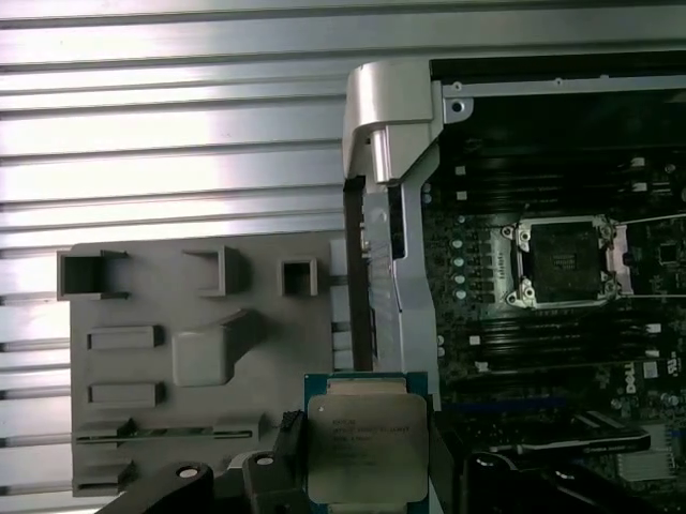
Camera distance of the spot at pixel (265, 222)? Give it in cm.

Depth: 36.7 centimetres.

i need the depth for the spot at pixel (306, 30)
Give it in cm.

Around 37.4 centimetres.

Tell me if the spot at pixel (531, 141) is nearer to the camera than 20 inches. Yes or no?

Yes.

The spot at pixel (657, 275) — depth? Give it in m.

Looks like 0.356 metres.

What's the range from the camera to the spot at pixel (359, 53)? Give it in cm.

Its depth is about 37.5 centimetres.

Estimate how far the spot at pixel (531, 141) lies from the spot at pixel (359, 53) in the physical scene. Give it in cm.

Straight line: 16.7 centimetres.

